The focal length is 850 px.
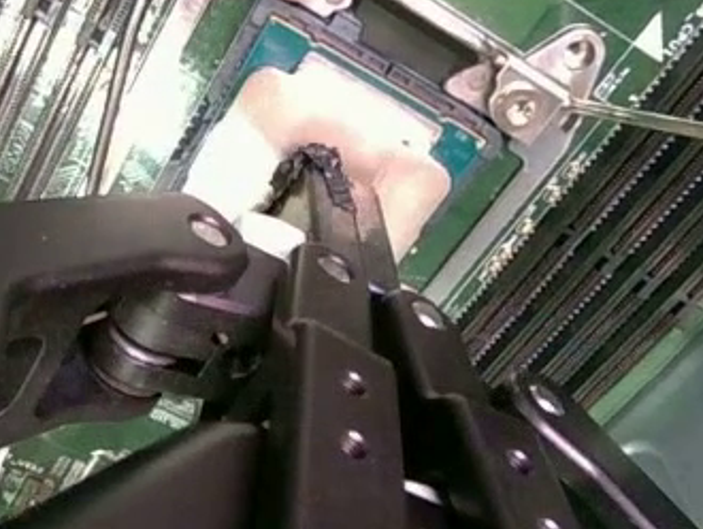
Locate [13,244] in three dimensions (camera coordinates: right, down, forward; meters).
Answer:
(-0.037, -0.002, 0.090)

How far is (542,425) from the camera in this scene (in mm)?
119

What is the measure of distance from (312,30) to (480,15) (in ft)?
0.10

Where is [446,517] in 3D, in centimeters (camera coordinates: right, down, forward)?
(1.0, 2.8, 9.5)

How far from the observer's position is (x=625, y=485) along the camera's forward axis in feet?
0.38

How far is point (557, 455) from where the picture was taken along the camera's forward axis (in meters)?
0.12

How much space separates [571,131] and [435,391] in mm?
71

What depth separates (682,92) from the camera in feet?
0.52

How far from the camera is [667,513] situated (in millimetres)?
115

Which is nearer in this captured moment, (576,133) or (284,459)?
(284,459)

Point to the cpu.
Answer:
(275,111)

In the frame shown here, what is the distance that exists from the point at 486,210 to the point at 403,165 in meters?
0.02

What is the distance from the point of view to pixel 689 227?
0.570 ft

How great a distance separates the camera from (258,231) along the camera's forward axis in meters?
0.14

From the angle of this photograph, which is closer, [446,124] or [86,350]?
[86,350]

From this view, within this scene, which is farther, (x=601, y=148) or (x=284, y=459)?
(x=601, y=148)

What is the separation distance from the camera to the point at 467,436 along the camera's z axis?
100 mm

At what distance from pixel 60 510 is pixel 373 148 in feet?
0.33
